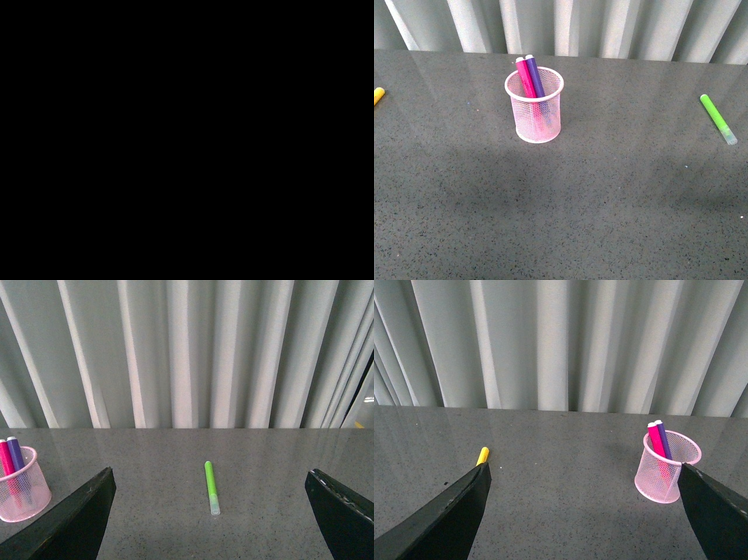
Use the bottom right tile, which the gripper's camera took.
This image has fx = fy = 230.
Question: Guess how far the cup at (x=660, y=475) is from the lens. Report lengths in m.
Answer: 0.372m

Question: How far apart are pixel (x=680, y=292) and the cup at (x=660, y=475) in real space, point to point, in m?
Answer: 0.398m

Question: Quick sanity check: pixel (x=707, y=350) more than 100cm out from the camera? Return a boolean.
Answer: False

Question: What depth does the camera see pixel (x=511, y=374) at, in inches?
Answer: 24.6in

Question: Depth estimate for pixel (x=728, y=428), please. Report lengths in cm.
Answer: 63.1cm

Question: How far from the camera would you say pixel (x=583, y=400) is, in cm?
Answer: 66.1cm

